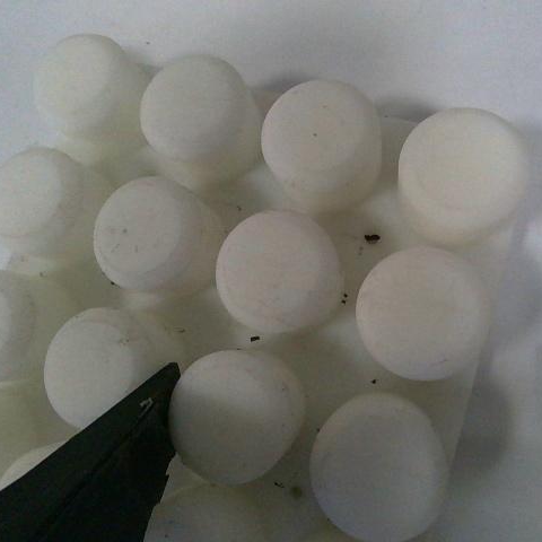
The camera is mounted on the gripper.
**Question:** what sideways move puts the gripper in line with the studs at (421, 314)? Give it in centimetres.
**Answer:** right: 1.2

